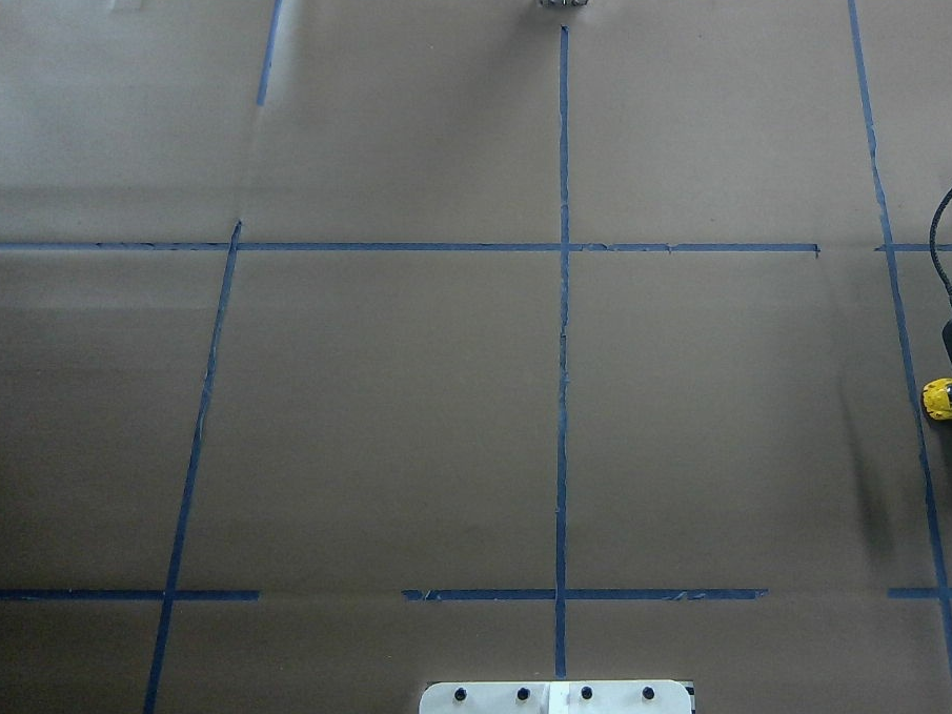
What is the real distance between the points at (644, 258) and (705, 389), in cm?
17.8
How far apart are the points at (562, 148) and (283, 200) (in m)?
0.356
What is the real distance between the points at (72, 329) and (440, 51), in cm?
57.0
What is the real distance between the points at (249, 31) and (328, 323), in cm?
46.1
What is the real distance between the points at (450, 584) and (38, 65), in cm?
88.6
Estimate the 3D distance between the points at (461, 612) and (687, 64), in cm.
74.2
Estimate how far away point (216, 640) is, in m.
0.735
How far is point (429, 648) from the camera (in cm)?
73.7
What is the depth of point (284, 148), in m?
0.940
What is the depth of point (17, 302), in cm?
86.1
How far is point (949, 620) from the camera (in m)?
0.753
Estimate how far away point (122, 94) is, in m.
0.977
